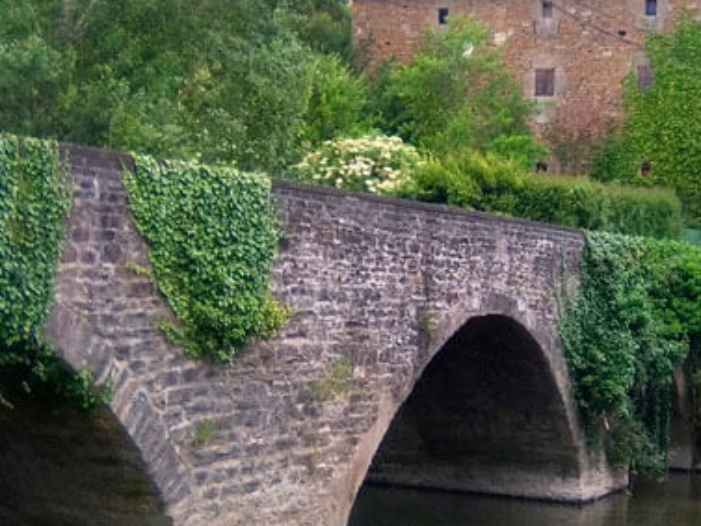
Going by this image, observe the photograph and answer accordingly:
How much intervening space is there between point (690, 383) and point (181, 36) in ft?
35.5

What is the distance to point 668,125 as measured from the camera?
3168 cm

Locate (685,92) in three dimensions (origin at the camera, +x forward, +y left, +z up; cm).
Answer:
(3149, -774, 396)

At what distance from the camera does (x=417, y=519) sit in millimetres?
18324

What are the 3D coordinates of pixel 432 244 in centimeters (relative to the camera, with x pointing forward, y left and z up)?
(1449, -87, 20)

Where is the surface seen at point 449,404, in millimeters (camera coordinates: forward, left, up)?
(20216, -1455, -2084)

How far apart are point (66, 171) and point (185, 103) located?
8.60 m

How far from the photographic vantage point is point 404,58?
33.8 meters

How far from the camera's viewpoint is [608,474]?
68.1 feet

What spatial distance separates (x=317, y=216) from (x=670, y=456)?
1328 cm

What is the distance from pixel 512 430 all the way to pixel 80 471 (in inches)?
394

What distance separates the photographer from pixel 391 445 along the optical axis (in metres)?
21.4

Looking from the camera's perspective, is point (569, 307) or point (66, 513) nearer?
point (66, 513)

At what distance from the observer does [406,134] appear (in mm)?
31300

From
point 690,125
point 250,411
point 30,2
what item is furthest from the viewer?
point 690,125

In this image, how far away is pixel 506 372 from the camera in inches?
737

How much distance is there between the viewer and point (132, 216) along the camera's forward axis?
33.3 ft

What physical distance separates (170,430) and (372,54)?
24632mm

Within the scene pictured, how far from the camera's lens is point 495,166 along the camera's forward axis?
23.0 metres

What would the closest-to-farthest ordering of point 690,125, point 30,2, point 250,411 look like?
1. point 250,411
2. point 30,2
3. point 690,125

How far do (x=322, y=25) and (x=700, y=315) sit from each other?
16655 millimetres

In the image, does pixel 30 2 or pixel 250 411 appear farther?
pixel 30 2

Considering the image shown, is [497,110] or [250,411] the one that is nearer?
[250,411]
